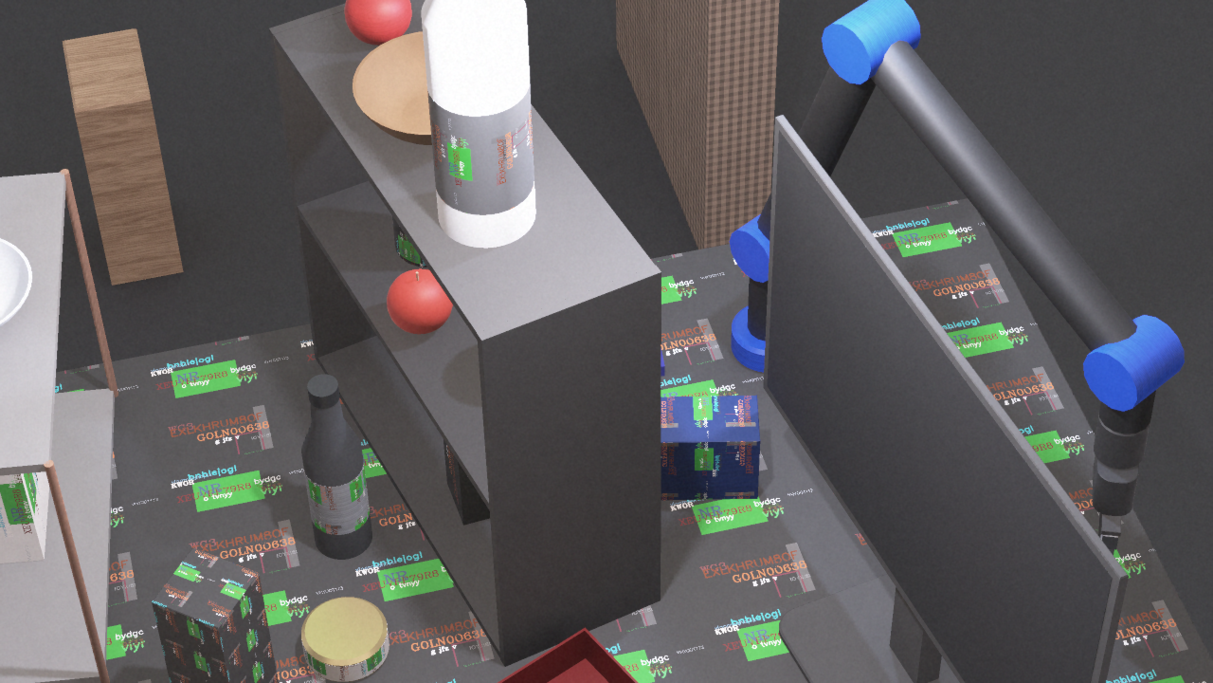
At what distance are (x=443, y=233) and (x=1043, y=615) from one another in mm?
625

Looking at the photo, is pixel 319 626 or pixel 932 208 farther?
pixel 932 208

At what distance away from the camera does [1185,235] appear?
4.085 meters

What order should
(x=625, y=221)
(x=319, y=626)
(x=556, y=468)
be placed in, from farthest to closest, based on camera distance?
(x=625, y=221)
(x=319, y=626)
(x=556, y=468)

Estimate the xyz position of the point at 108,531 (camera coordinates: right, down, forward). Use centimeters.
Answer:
(-51.5, 19.6, 264.7)

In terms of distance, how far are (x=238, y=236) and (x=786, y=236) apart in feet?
6.094

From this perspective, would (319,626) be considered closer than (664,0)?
Yes

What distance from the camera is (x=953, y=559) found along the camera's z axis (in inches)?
89.70

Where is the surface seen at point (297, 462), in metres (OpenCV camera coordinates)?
(-0.329, 0.128, 2.723)

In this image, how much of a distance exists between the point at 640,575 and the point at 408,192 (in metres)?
0.476

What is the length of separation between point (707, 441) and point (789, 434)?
0.158 metres

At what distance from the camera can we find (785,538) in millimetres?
2642

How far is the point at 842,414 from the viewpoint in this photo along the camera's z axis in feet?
7.958

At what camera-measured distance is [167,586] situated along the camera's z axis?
7.739 feet

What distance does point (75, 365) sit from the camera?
3922 millimetres

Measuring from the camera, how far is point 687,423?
8.629 feet

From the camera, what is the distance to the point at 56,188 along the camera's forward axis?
254.1cm
